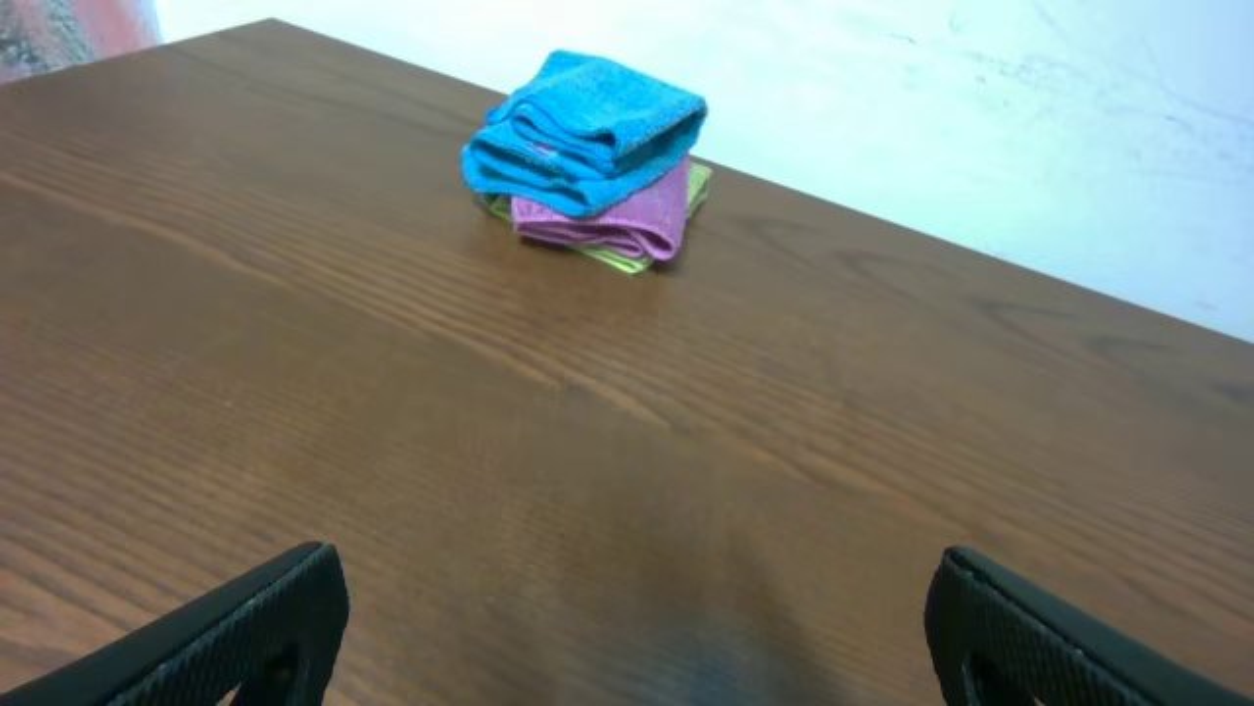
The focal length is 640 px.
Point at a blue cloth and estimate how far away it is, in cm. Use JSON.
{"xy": [594, 128], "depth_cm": 38.4}
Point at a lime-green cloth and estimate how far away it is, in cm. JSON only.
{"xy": [633, 265], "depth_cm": 42.2}
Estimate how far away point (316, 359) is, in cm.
31.1
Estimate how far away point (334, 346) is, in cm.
32.0
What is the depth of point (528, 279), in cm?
39.9
